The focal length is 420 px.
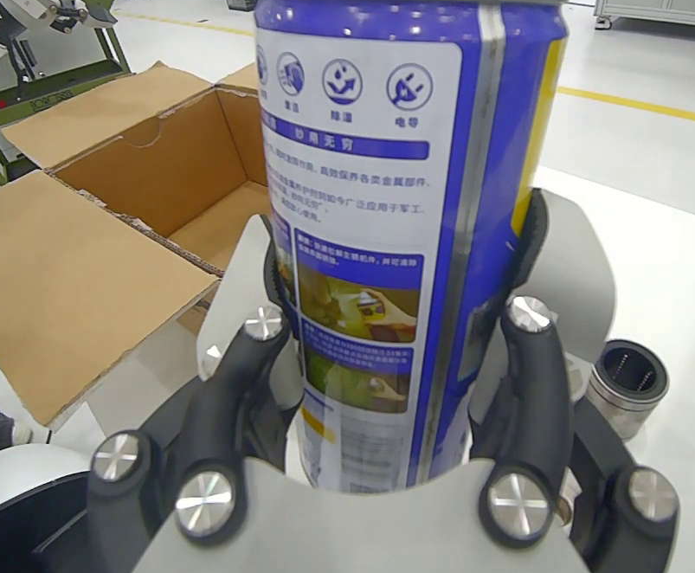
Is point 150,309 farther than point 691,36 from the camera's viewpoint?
No

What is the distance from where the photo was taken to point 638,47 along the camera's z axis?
2.367 m

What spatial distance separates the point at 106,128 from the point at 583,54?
2.981m

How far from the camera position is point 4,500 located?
636 millimetres

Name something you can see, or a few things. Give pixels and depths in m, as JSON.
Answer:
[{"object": "blue spray can", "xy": [403, 126], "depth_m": 0.067}]

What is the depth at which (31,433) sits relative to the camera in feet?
3.706

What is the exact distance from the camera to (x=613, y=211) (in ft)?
1.577

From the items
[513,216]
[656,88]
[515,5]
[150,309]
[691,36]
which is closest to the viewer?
[515,5]

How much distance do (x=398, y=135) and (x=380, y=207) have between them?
0.014 m

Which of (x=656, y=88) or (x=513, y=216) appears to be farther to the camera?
(x=656, y=88)

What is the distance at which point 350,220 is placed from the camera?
8.0 centimetres

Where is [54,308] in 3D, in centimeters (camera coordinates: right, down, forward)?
(-18.9, 1.4, 27.9)

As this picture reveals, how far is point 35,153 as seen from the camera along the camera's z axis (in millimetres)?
445

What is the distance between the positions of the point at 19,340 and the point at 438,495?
0.949 feet

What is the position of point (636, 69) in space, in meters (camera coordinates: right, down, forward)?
(1.731, -1.281, 2.155)

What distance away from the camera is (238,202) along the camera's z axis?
0.600m

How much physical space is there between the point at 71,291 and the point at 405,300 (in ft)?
0.917

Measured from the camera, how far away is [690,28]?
2508 mm
